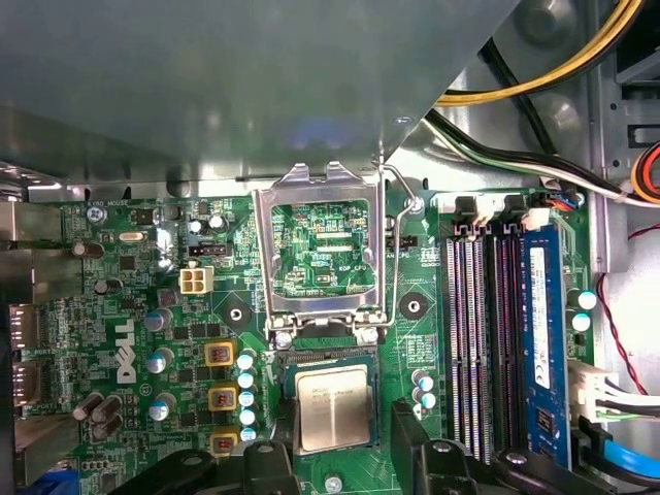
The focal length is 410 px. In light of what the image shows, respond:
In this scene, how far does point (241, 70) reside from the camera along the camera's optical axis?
76 millimetres

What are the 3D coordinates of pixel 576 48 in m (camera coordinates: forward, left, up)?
(0.191, -0.117, 0.097)

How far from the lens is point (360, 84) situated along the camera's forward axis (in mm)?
84

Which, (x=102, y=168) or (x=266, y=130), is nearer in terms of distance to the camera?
(x=266, y=130)

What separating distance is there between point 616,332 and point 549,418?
5.7cm

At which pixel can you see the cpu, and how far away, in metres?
(332, 409), 0.166 metres

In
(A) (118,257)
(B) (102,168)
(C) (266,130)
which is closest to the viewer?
(C) (266,130)

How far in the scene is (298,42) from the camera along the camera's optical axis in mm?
66

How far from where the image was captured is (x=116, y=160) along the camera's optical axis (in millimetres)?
138

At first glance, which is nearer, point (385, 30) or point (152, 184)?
point (385, 30)

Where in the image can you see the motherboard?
[135,310]

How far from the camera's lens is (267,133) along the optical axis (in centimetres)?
11.6

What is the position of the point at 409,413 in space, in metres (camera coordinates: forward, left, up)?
(0.141, -0.028, -0.056)

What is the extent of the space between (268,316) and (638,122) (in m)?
0.189

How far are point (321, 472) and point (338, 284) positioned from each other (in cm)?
8.1

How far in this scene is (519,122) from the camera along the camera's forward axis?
18.9cm

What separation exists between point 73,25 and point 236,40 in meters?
0.023

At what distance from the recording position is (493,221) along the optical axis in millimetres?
166

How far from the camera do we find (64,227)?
167 mm
